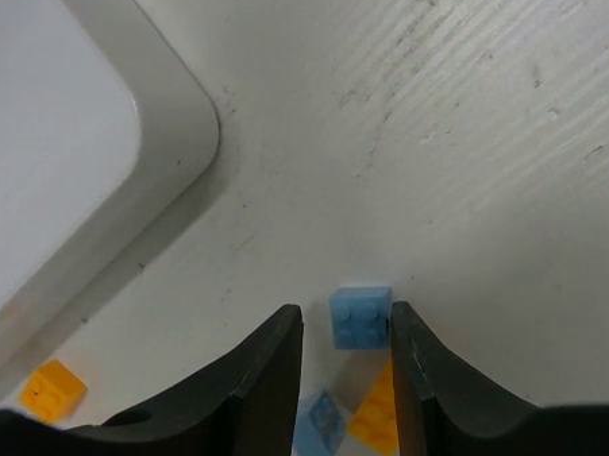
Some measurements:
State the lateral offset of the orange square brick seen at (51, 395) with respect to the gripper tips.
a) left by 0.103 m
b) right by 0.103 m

a)

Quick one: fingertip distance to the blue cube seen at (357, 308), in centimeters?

0.4 cm

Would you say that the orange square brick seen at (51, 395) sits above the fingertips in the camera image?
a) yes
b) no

b)

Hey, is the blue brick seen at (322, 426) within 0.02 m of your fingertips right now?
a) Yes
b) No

b)

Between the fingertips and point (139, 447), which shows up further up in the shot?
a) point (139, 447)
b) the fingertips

b)

